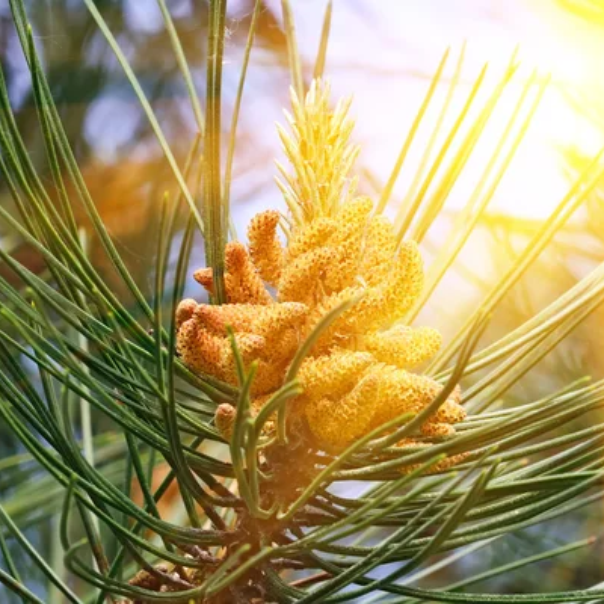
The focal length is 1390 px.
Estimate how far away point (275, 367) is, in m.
0.274
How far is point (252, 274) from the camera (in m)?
0.282
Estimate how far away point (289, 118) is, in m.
0.291
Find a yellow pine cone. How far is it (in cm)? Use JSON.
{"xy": [310, 292], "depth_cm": 28.0}
